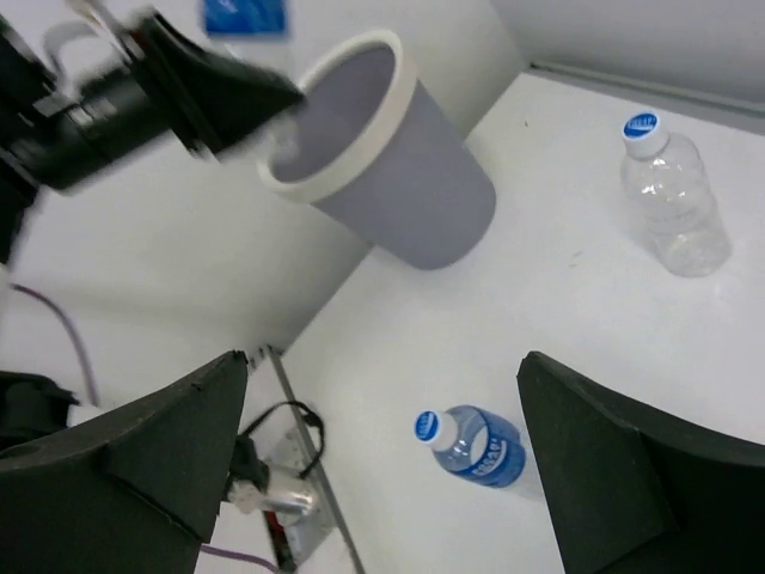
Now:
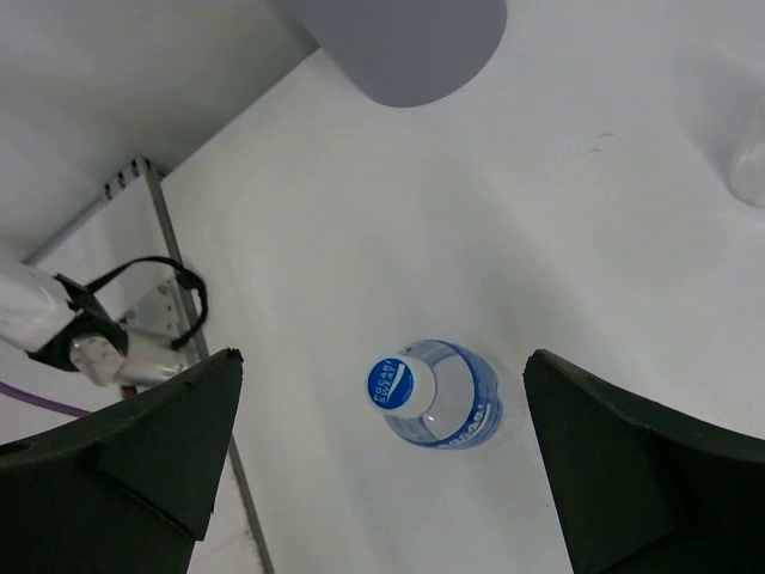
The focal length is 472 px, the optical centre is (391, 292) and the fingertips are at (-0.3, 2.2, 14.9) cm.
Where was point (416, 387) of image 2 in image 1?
[442, 426]
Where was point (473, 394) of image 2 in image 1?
[487, 431]
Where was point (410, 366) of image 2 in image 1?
[438, 415]
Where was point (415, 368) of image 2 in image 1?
[441, 417]
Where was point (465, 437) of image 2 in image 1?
[489, 463]
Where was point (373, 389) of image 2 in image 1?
[418, 431]
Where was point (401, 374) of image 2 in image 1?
[432, 419]
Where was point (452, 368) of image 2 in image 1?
[470, 418]
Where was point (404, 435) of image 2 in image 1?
[448, 469]
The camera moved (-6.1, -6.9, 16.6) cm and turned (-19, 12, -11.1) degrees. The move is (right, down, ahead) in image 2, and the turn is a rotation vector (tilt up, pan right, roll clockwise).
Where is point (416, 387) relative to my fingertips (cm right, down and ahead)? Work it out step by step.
In image 1: (442, 426)
Lens distortion: small
Without the rotation = (442, 426) rotated by (19, -12, 11.1) degrees = (332, 264)
Disparity in y = 264 - 387 = -123 px
Pixels from centre = 264 - 292 = -28 px
Depth = (focal length * move down - pixels from centre * move ahead) / disparity = (472 * (-6.9) - (-28) * 16.6) / (-123) = (-3256.8 - (-464.8)) / (-123) = -2792 / (-123) = 22.7 cm
Right of the camera = (x - centre x) * depth / focal length = (416 - 391) * 22.7 / 472 = 1.2 cm
Down from the camera = (y - centre y) * depth / focal length = (387 - 292) * 22.7 / 472 = 4.6 cm
From the fingertips = (right, down, depth) - fingertips = (1.2, 4.6, 22.7) - (-0.3, 2.2, 14.9) = (1.5, 2.4, 7.8) cm
Is that point where the fingertips would close? no
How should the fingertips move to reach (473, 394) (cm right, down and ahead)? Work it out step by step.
In image 1: (487, 431)
Lens distortion: small
Without the rotation = (487, 431) rotated by (19, -12, 11.1) degrees = (373, 276)
Disparity in y = 276 - 394 = -118 px
Pixels from centre = 276 - 292 = -16 px
Depth = (focal length * move down - pixels from centre * move ahead) / disparity = (472 * (-6.9) - (-16) * 16.6) / (-118) = (-3256.8 - (-265.6)) / (-118) = -2991.2 / (-118) = 25.3 cm
Right of the camera = (x - centre x) * depth / focal length = (473 - 391) * 25.3 / 472 = 4.4 cm
Down from the camera = (y - centre y) * depth / focal length = (394 - 292) * 25.3 / 472 = 5.5 cm
From the fingertips = (right, down, depth) - fingertips = (4.4, 5.5, 25.3) - (-0.3, 2.2, 14.9) = (4.7, 3.3, 10.4) cm
Is that point where the fingertips would close? no
